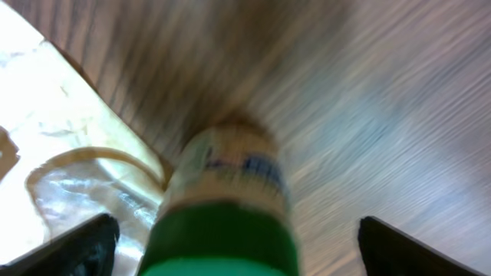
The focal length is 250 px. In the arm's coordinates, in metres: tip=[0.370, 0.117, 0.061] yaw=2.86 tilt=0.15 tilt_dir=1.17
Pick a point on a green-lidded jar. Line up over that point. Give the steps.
Green-lidded jar: at (220, 234)
Spot straight below the gripper: (245, 137)
Offset right in the image ~ -0.006 m
Offset up in the image ~ 0.012 m (measured parallel to the ground, though from here the point appears below the landing spot)
Image right, in the arm's axes = (cos(yaw), sin(yaw)) = (cos(2.86), sin(2.86)) = (-0.961, 0.278)
Image up, in the arm's axes = (-sin(yaw), cos(yaw)) = (-0.278, -0.961)
Move = offset right * image right + offset up * image up = -0.006 * (-0.961, 0.278) + 0.012 * (-0.278, -0.961) = (0.002, -0.013) m
New position = tip + move = (0.370, 0.117) + (0.002, -0.013) = (0.372, 0.104) m
Distance to move = sqrt(0.002**2 + (-0.013)**2) = 0.013 m
Lined up to begin with (within 0.02 m)? 0.013 < 0.02, so yes
